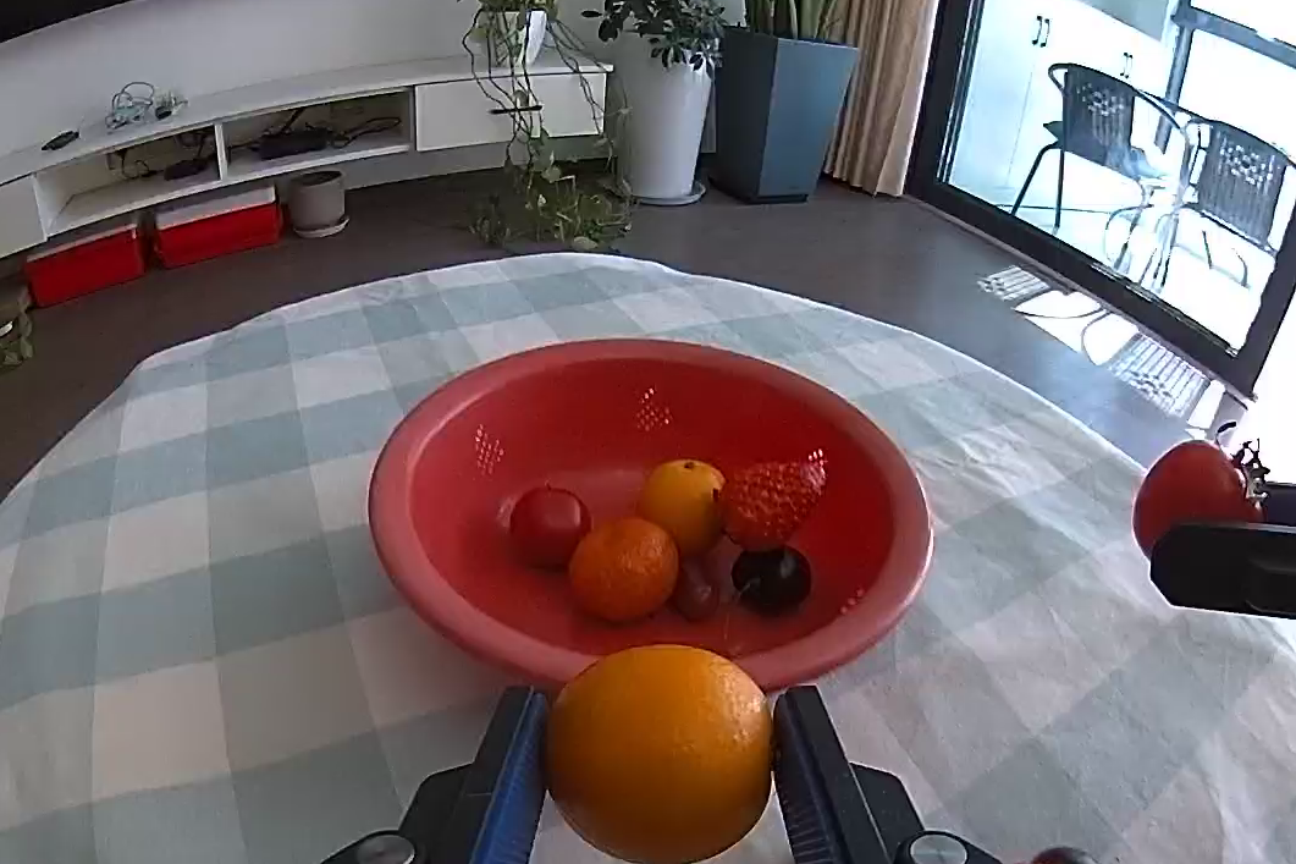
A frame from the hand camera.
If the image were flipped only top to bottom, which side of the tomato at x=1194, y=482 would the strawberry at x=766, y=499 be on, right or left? left
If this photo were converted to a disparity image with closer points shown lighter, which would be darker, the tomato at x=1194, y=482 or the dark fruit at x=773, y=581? the dark fruit
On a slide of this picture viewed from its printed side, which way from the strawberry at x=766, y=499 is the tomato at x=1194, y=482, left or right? right
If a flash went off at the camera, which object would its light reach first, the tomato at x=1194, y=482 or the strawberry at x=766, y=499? the tomato
